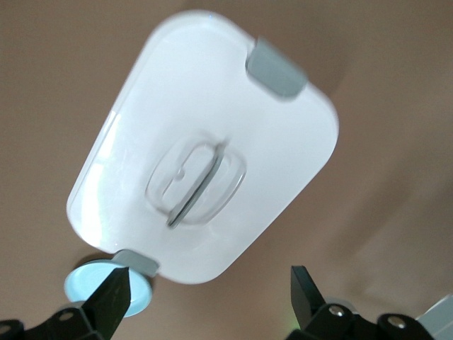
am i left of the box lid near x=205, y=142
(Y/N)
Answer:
N
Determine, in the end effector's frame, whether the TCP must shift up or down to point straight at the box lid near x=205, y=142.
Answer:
It's up in the gripper's frame.
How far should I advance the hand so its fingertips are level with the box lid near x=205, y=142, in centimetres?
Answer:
Close to 15.8 cm.
